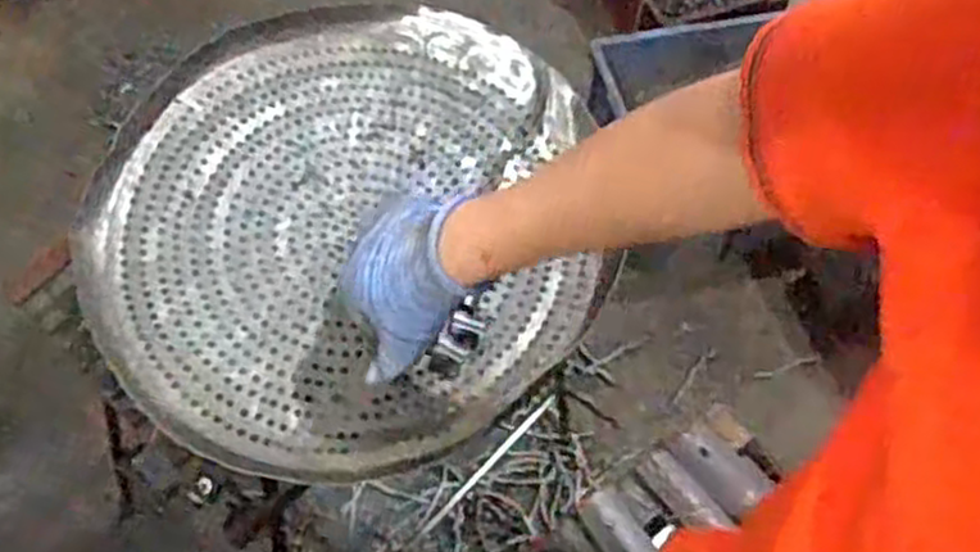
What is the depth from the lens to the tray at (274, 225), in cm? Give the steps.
Edges: (71, 254), (624, 254)
Real size parallel to the image plane ≈ 41.8 cm
Apparent size = 624 - 71 = 553 px
Focal length ≈ 940 px
Distance = focal length · real size / apparent size = 940 · 41.8 / 553 = 71.1 cm
